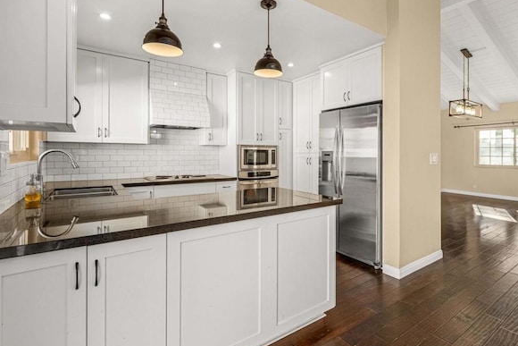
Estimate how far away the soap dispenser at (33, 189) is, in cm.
182.0
